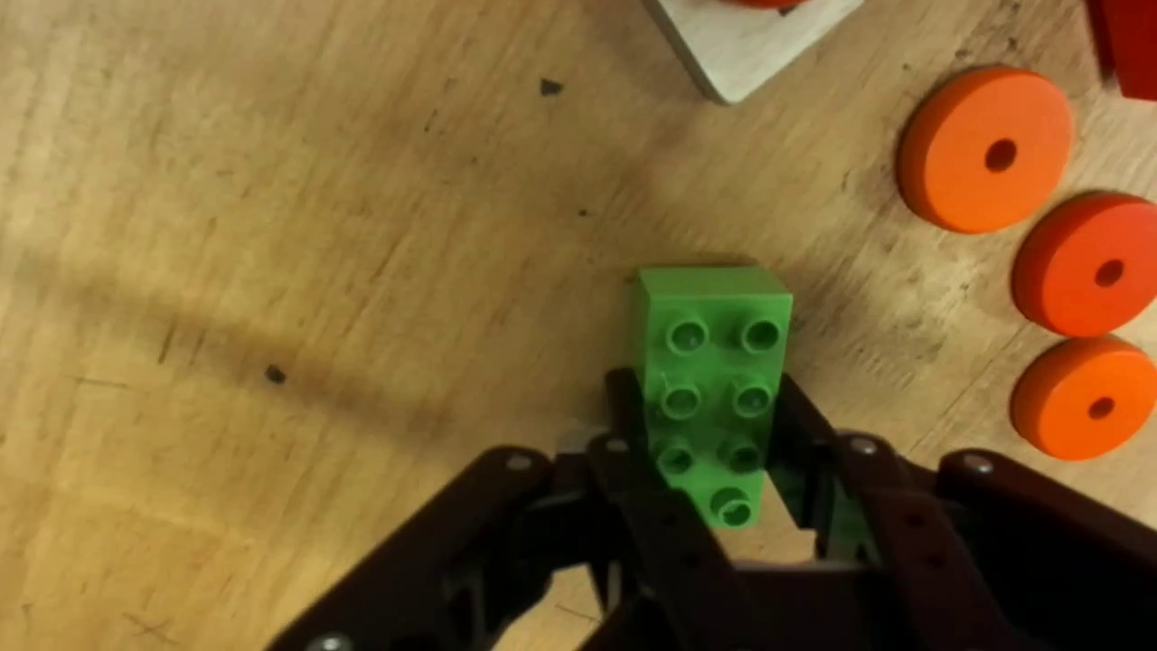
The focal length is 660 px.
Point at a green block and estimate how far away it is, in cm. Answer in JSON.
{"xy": [712, 308], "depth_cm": 14.2}
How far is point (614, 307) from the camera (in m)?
0.16
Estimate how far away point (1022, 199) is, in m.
0.15
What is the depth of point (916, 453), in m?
0.19
